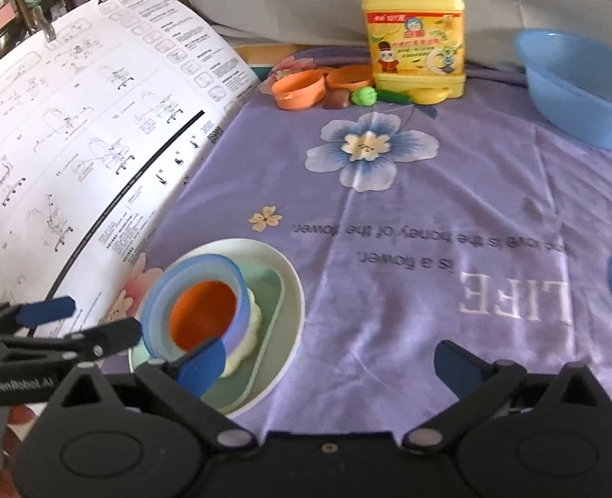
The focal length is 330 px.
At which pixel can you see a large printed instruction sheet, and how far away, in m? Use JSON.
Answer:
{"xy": [76, 128], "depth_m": 0.408}

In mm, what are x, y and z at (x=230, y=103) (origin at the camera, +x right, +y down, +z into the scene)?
(-162, -303, 619)

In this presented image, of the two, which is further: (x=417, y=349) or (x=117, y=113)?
(x=117, y=113)

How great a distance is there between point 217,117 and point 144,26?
29.4 centimetres

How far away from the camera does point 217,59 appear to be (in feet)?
2.03

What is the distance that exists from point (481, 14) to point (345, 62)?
0.929 ft

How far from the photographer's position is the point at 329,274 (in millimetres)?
301

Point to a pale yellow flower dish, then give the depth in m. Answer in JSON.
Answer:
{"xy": [247, 343], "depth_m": 0.252}

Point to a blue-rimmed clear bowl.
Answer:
[194, 277]

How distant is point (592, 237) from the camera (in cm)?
23.8

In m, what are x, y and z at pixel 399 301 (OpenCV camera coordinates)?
(0.079, 0.044, 0.264)

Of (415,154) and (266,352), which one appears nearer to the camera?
(266,352)

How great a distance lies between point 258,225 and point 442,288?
0.695ft

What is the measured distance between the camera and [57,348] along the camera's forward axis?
0.12 meters

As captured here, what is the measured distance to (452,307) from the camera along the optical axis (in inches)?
9.72

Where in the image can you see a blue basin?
(588, 87)

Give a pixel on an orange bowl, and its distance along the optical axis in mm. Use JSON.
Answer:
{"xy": [203, 317], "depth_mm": 258}

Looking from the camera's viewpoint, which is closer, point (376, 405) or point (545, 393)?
point (545, 393)

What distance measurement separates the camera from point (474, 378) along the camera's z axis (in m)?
0.09

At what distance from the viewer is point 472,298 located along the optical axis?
9.68 inches

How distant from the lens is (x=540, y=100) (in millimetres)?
350

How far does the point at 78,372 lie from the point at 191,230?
1.129 ft

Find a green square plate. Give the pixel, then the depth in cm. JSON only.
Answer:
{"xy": [273, 308], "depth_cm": 27.3}
